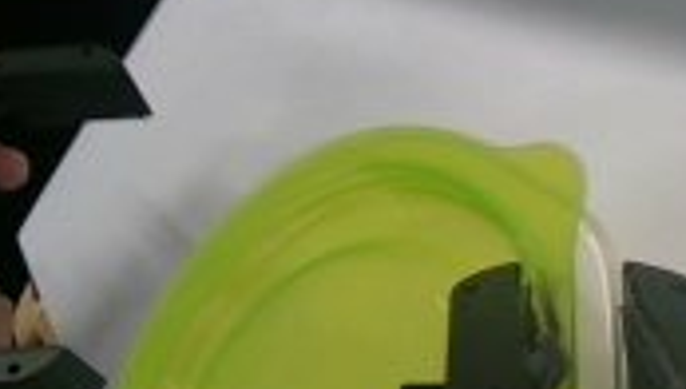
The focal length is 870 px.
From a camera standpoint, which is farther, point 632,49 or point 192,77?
point 192,77

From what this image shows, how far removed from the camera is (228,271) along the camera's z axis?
169 millimetres

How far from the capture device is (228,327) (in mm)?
168

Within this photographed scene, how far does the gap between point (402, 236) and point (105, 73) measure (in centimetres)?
13.9

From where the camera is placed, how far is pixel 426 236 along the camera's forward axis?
14.8 cm

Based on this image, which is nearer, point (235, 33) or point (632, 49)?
point (632, 49)

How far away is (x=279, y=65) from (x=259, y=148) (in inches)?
1.51

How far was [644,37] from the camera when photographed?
203 millimetres

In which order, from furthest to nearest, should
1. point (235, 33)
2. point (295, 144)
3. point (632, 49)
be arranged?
point (235, 33) > point (295, 144) > point (632, 49)

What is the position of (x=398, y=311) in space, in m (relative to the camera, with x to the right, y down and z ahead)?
(0.009, 0.020, 0.144)

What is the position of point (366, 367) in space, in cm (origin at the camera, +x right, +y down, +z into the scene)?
(0.4, 2.9, 14.4)

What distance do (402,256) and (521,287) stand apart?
4.8 cm

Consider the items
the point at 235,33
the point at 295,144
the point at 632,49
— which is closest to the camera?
the point at 632,49

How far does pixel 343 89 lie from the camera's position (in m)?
0.30

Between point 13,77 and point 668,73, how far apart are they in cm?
17.8

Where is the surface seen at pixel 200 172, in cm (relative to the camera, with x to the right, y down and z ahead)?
(-5.4, -0.7, 35.5)

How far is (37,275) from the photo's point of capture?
0.45 metres

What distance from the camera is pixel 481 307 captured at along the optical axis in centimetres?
9.4

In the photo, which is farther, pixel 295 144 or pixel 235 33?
pixel 235 33

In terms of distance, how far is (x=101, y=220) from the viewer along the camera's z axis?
1.349ft

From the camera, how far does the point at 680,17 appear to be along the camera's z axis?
0.645ft

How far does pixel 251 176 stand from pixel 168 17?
17.7 centimetres

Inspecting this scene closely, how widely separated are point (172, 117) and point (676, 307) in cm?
33.7
